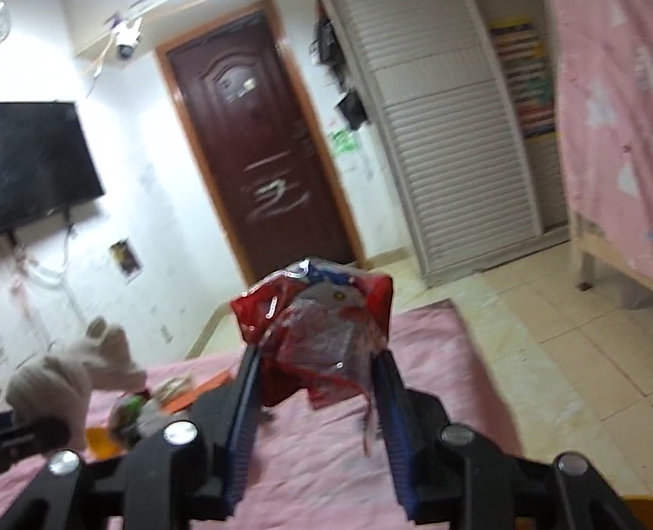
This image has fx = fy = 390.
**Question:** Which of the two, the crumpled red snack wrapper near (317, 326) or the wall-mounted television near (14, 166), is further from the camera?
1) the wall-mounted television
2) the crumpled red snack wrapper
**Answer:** 1

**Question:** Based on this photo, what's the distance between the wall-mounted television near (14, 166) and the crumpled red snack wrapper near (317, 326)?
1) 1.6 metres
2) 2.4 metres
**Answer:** 1

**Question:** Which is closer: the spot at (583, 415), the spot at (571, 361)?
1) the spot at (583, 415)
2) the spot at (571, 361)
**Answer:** 1

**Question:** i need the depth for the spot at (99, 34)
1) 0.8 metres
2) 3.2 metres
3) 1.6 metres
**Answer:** 3

